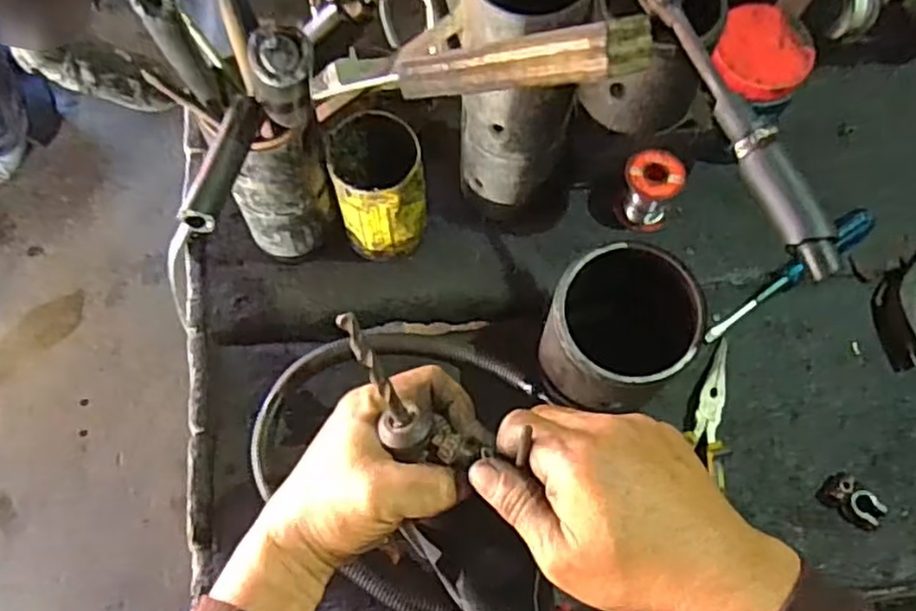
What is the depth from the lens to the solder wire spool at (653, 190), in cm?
65.3
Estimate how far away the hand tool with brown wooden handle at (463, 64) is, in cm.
34.8
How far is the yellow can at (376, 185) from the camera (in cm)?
59.9
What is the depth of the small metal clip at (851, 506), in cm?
59.2
